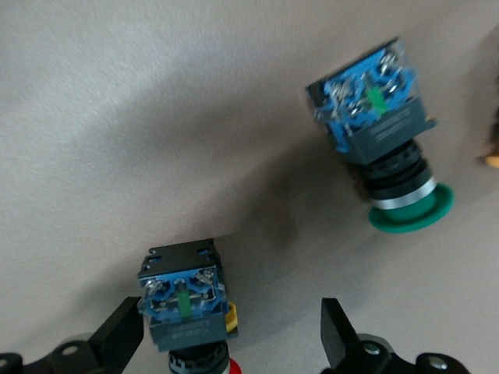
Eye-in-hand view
For the green-capped button at <381, 132> versus the red-capped button at <185, 300> in the camera frame, the vertical direction is up.
The gripper backs away from the green-capped button at <381, 132> by moving to the left.
Direction to move the gripper sideways, away from the red-capped button at <185, 300>: right.
